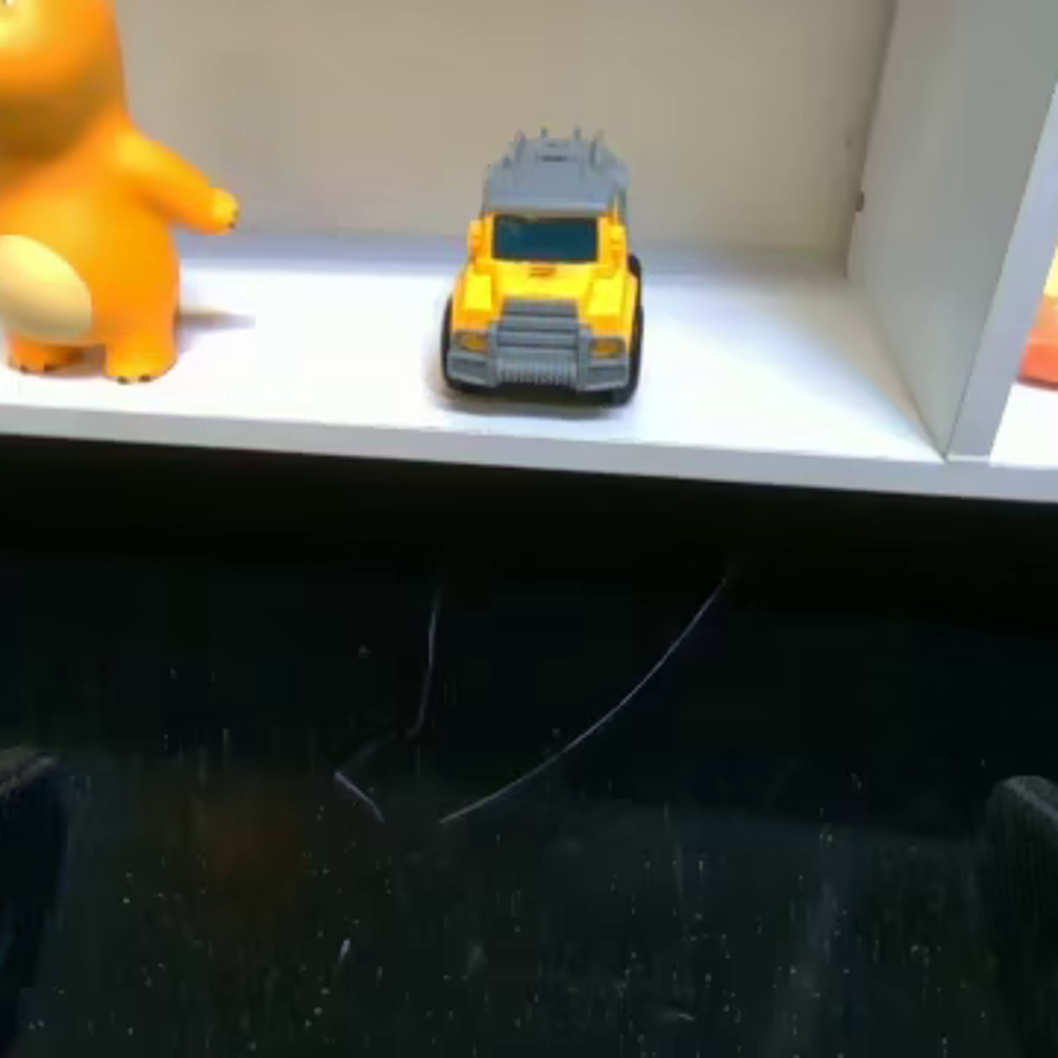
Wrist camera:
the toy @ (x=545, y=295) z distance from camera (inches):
11
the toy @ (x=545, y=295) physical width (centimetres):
5
